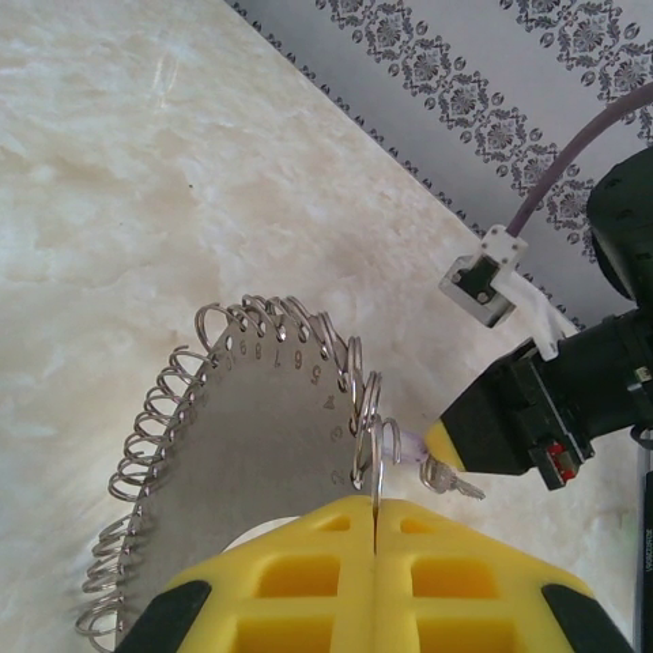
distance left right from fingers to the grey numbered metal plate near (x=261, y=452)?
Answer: 1.2 inches to the left.
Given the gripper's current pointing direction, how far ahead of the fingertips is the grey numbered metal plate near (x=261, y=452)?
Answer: 1.7 inches.
